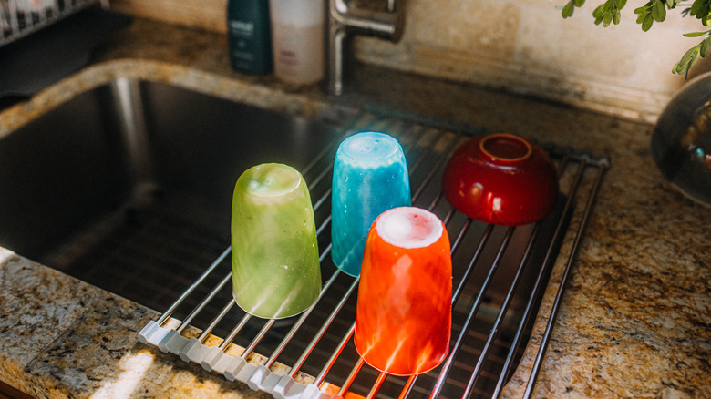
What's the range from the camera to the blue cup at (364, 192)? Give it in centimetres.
78.0
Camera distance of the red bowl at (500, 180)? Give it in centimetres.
85.1
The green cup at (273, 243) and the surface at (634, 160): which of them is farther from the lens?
surface at (634, 160)
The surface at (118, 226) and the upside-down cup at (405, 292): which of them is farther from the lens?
surface at (118, 226)
